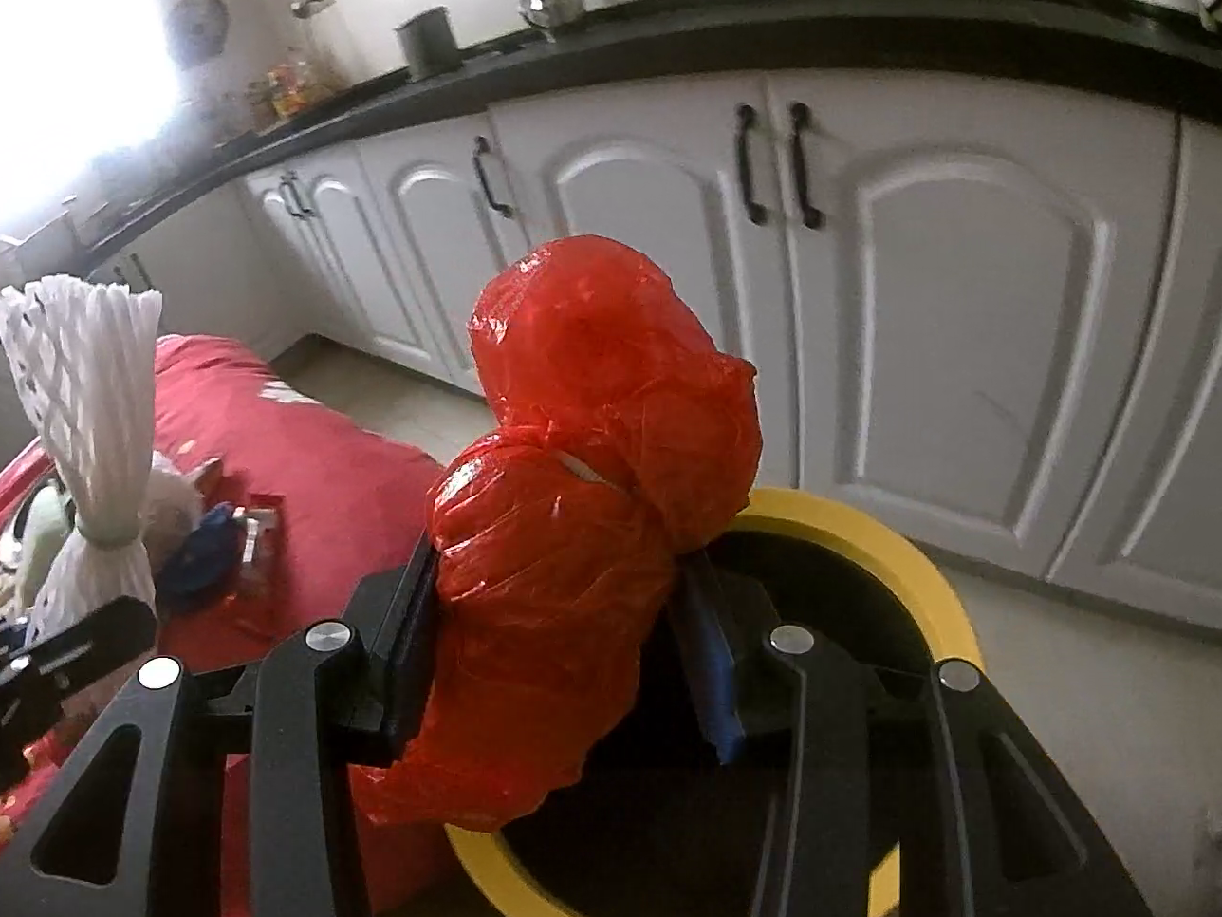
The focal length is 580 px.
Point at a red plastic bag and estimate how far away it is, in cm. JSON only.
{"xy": [620, 459], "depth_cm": 10.3}
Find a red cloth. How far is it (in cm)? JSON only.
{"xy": [356, 489], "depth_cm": 34.5}
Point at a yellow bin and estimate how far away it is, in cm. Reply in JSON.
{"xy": [778, 511], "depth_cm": 31.8}
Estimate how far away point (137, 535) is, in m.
0.134
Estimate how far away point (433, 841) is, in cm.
22.9
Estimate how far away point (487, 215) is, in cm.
87.4
